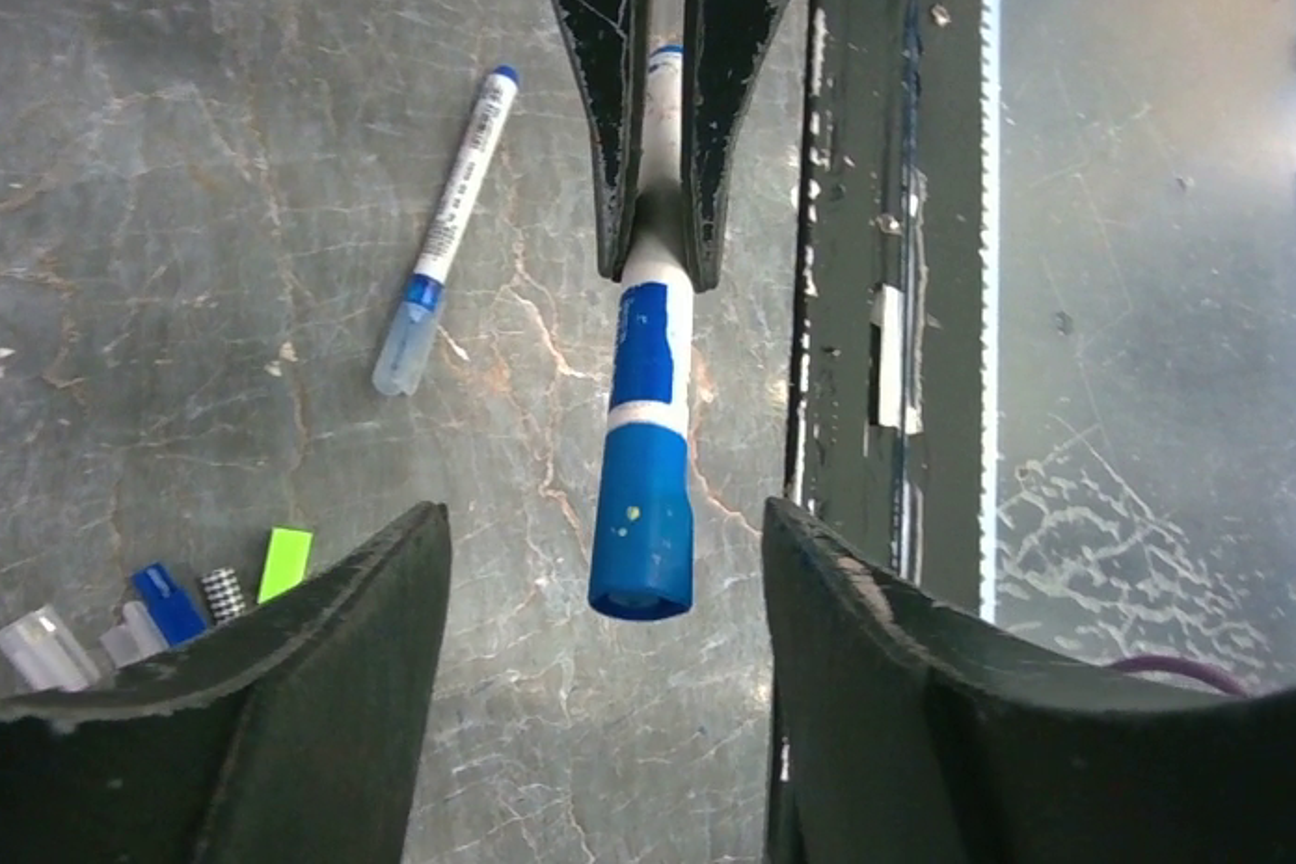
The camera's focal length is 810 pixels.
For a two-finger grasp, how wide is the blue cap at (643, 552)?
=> 1.5 centimetres
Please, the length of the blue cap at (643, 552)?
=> 3.3 centimetres
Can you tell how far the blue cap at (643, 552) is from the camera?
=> 12.5 centimetres
